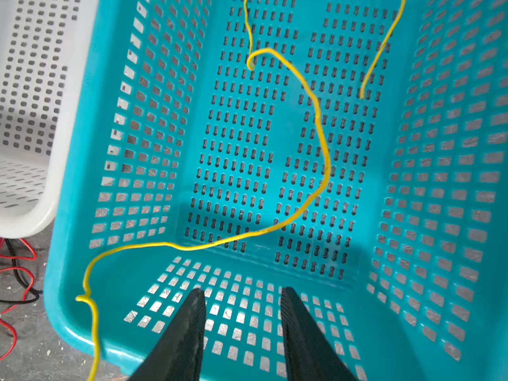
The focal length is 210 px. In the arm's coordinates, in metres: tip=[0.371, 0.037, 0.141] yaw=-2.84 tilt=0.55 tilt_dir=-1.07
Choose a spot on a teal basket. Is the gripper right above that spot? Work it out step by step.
Teal basket: pixel (71, 237)
Spot straight below the gripper: (259, 245)
Error right in the picture ≈ -0.114 m
Error up in the picture ≈ 0.021 m
Picture right, in the arm's axes = (cos(yaw), sin(yaw)) = (cos(-2.84), sin(-2.84)) = (-0.955, -0.297)
Picture up, in the arm's axes = (-sin(yaw), cos(yaw)) = (0.297, -0.955)
Move = error right × picture right + error up × picture up = -0.114 × (-0.955, -0.297) + 0.021 × (0.297, -0.955) = (0.115, 0.014) m
Goal = tip + move = (0.371, 0.037) + (0.115, 0.014) = (0.486, 0.051) m
Length of the move = √(0.115² + 0.014²) = 0.116 m
Lined up (within 0.02 m)? 0.116 ≥ 0.02, so no
